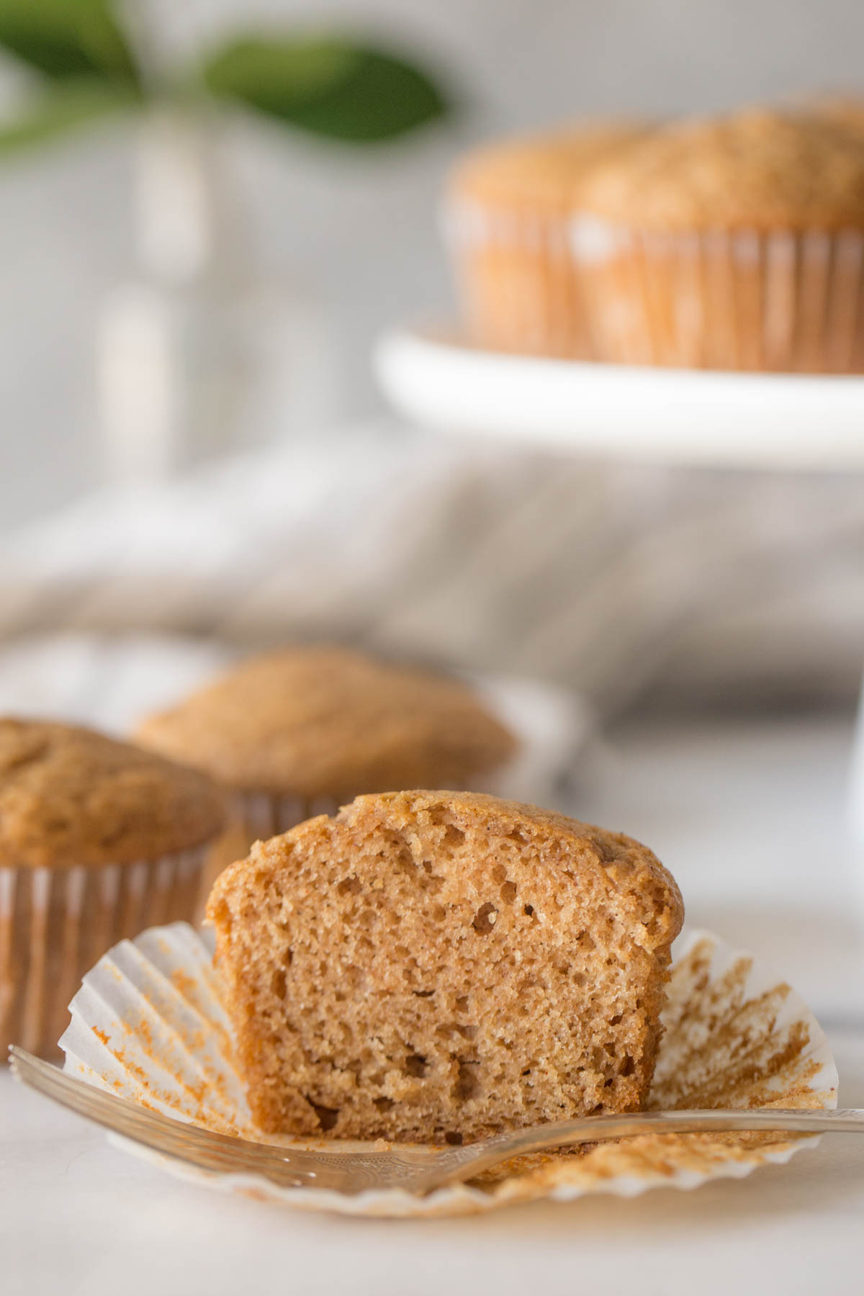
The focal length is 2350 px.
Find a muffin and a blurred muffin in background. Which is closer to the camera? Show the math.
Muffin: pixel (444, 967), depth ≈ 33.0 cm
Blurred muffin in background: pixel (325, 735), depth ≈ 46.6 cm
Compare the depths: 33.0 < 46.6
Closer to the camera: muffin
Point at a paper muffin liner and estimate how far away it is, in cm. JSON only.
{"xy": [701, 1065], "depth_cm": 34.1}
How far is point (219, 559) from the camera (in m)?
0.591
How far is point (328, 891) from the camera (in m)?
0.331
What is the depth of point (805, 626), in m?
0.611
